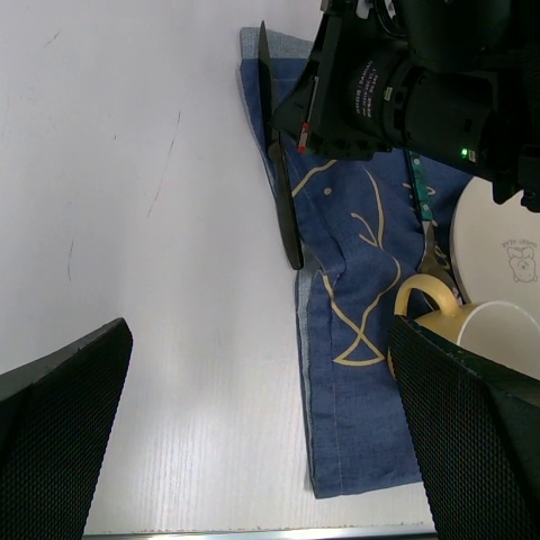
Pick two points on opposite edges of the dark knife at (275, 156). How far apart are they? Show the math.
Actual size ≈ 19.8 cm
Opposite edges: (258, 46), (294, 268)
Apparent size = √((294 − 258)² + (268 − 46)²) = 225 px
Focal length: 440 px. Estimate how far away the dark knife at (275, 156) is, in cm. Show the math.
Depth = focal length × actual size / apparent size = 440 × 19.8 / 225 = 38.7 cm
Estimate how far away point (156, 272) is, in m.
0.34
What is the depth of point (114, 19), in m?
0.36
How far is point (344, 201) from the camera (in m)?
0.35
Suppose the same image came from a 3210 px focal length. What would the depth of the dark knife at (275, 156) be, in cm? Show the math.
Depth = focal length × actual size / apparent size = 3210 × 19.8 / 225 = 282.5 cm
